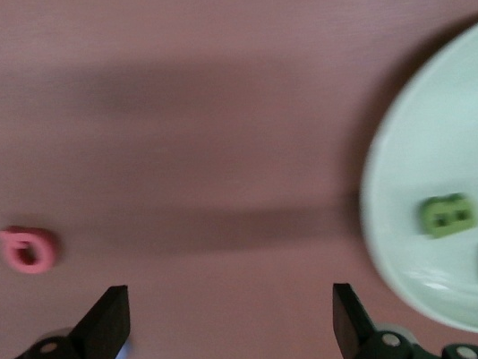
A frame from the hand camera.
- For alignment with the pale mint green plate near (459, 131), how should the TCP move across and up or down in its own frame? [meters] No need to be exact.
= 0.13 to the right and 0.07 up
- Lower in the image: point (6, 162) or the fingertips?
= the fingertips
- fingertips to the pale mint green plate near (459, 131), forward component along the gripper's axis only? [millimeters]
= 44
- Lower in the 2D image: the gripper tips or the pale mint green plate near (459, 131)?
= the gripper tips
